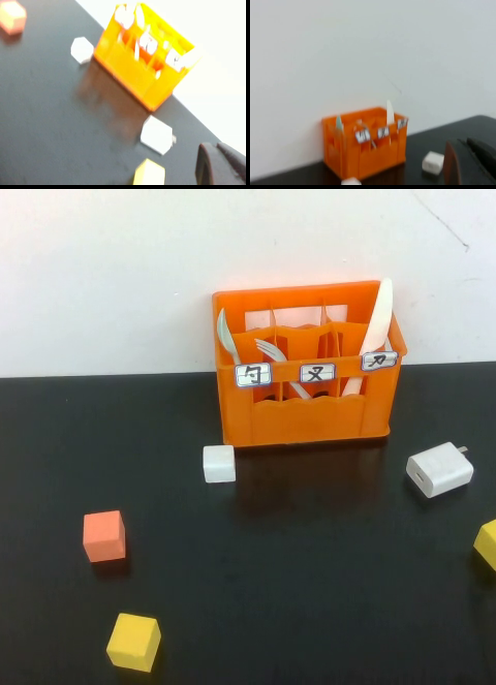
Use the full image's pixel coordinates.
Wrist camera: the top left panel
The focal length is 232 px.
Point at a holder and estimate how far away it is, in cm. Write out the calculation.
Location: (130, 71)
Opposite edges: (108, 24), (178, 83)
Apparent size = sqrt((178 - 108)^2 + (83 - 24)^2) = 92 px
Physical size ≈ 20.2 cm
Depth = focal length * physical size / apparent size = 232 * 20.2 / 92 = 50.9 cm
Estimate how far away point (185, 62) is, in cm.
46.9
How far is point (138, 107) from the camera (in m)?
0.53
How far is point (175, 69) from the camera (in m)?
0.48
